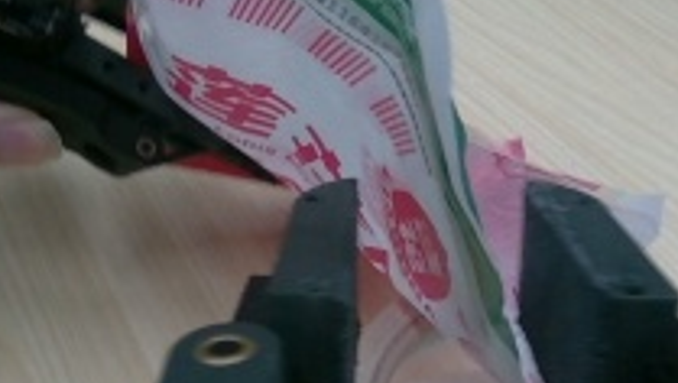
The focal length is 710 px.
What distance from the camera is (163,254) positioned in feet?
0.884

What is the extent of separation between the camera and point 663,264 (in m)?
0.287

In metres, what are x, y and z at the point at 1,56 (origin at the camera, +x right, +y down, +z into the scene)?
(-0.076, -0.030, 0.163)

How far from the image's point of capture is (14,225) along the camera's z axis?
27.4 centimetres

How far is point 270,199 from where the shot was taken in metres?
0.293

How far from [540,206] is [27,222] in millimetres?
232

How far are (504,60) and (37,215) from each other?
0.798ft

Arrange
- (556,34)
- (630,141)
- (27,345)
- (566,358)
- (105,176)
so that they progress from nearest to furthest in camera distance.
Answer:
(566,358)
(27,345)
(105,176)
(630,141)
(556,34)

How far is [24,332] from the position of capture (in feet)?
0.795

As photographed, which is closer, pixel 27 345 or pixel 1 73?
pixel 1 73

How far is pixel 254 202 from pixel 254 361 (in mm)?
225

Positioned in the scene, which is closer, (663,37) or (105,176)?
(105,176)

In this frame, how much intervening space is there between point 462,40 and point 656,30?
0.423 feet

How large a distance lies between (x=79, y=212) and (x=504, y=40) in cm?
24.3

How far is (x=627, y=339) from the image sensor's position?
2.91 inches

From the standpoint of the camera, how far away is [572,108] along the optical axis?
13.96 inches

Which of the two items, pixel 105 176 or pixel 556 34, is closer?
pixel 105 176

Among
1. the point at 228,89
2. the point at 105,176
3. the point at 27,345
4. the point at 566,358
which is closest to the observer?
the point at 566,358

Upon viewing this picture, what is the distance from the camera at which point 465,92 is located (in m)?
0.356

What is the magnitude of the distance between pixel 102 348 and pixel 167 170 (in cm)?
8.6

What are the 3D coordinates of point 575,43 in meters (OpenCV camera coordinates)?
(0.136, -0.085, 0.396)

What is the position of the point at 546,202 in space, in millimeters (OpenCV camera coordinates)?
(29, 2, 95)

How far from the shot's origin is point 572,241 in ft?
0.277
